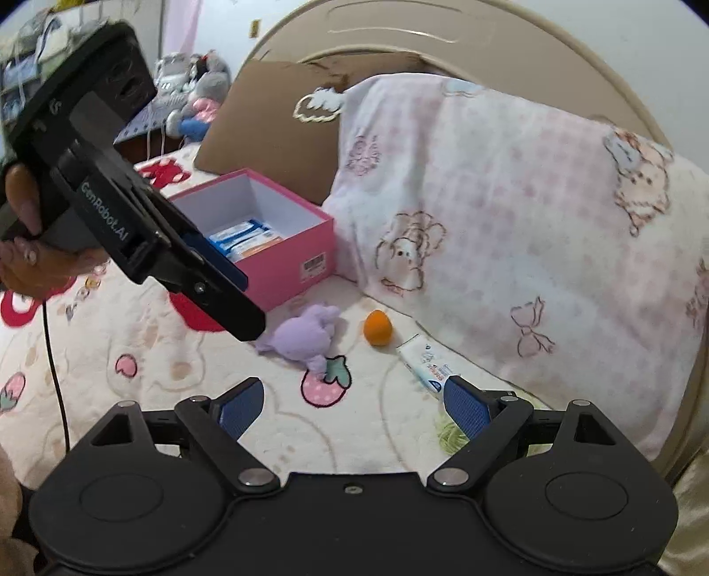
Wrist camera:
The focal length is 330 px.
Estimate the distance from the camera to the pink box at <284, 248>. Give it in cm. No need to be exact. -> 43
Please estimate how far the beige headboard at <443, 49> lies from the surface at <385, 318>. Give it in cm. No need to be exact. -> 48
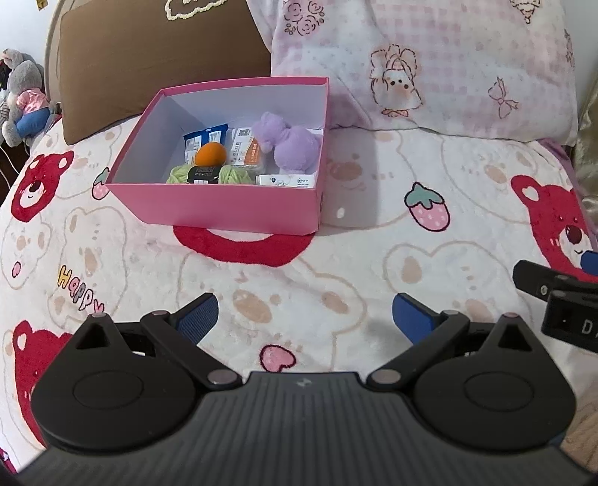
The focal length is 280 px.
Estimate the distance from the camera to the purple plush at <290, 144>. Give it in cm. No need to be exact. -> 39
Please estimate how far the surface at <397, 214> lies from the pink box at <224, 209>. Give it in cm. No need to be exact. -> 23
